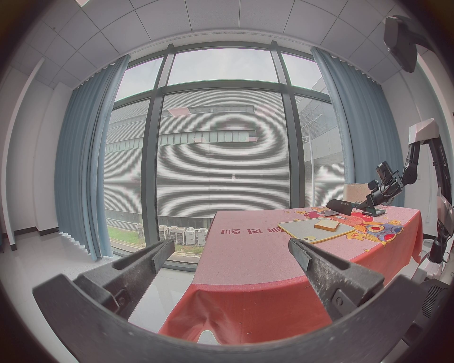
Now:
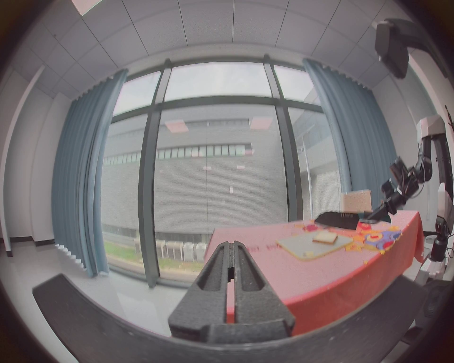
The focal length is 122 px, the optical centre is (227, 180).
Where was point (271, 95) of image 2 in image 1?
[277, 82]
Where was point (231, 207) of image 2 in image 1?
[233, 194]
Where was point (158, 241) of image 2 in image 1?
[161, 225]
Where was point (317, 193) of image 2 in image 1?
[319, 183]
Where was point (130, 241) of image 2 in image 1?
[133, 226]
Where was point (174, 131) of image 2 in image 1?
[177, 117]
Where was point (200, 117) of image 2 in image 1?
[204, 103]
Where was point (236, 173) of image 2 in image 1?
[239, 159]
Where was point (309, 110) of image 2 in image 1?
[316, 100]
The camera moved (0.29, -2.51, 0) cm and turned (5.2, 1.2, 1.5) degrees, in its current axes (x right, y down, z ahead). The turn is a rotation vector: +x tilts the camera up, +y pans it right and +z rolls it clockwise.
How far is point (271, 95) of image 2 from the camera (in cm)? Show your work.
Same point in image 1: (277, 82)
Lens distortion: too large to triangulate
Depth by eye ≈ 130.5 cm
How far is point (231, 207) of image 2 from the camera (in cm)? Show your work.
Same point in image 1: (233, 194)
Lens distortion: small
Without the rotation = (233, 194) rotated by (-5.2, -1.2, -1.5) degrees = (231, 205)
Disparity in y = 205 - 207 = -2 px, too small to triangulate
Depth by eye ≈ 115.2 cm
